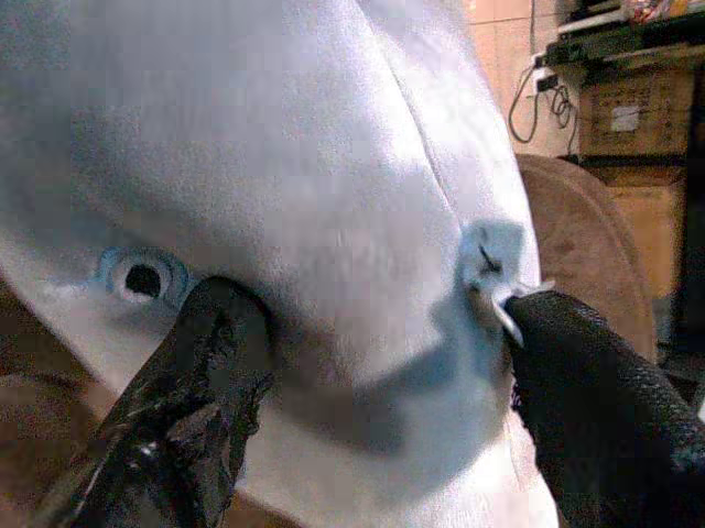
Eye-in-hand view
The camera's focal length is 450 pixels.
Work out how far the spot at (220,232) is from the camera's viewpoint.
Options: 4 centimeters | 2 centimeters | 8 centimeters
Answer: 8 centimeters
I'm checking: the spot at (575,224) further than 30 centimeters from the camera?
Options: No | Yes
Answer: Yes
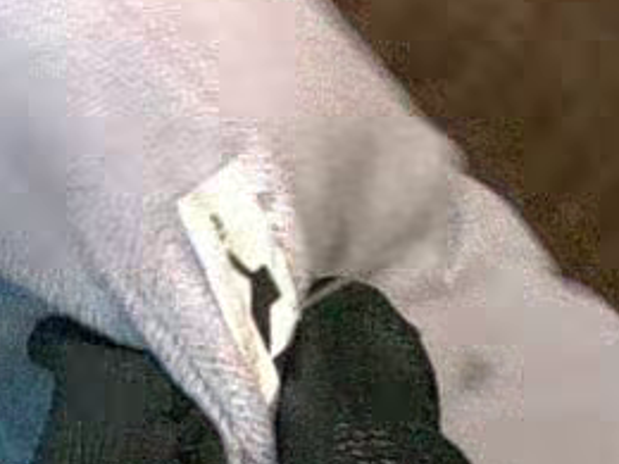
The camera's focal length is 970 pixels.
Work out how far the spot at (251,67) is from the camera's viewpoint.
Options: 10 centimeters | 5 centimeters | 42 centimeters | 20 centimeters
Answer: 10 centimeters
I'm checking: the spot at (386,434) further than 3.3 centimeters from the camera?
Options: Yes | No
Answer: Yes
